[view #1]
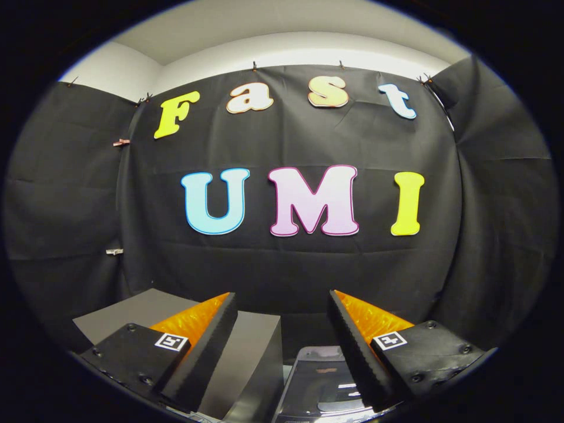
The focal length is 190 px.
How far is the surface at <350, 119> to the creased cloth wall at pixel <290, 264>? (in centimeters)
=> 71.0
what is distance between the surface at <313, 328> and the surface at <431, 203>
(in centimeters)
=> 79.4
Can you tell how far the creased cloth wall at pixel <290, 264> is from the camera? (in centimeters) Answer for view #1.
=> 70.9
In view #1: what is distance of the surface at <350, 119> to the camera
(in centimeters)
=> 66.7
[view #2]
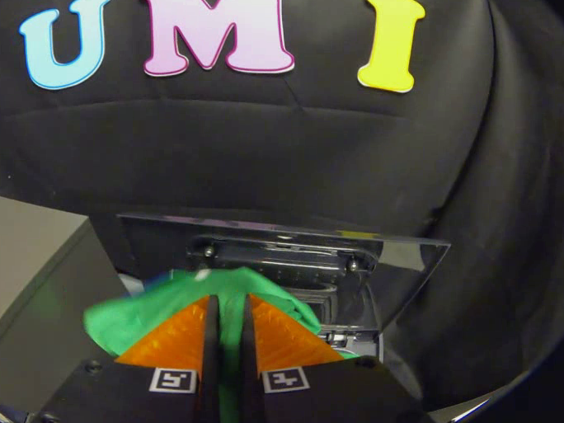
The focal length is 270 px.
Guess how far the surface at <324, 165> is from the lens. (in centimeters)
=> 72.1
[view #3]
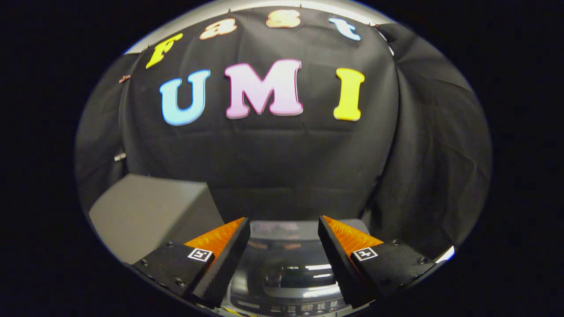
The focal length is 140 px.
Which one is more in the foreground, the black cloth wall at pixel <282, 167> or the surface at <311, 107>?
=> surface at <311, 107>
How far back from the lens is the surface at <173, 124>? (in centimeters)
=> 53.2
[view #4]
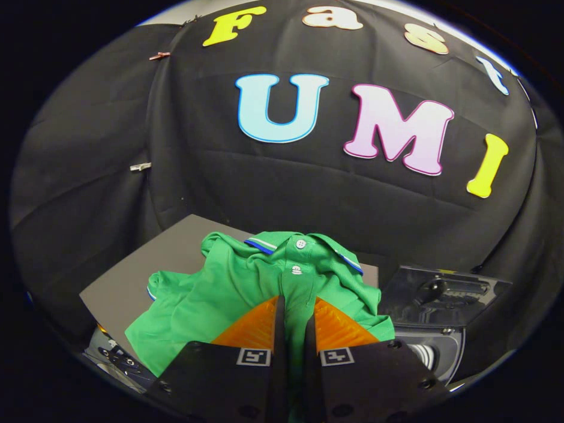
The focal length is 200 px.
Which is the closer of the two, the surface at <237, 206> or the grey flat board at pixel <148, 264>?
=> grey flat board at pixel <148, 264>
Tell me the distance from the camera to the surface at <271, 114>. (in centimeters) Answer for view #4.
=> 63.1
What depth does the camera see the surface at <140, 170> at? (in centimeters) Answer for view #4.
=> 77.6
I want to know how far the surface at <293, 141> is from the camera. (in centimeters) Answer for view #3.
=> 60.6
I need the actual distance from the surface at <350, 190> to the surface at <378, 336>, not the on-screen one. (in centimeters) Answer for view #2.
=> 49.9
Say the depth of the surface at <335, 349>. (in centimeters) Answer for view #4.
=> 6.2
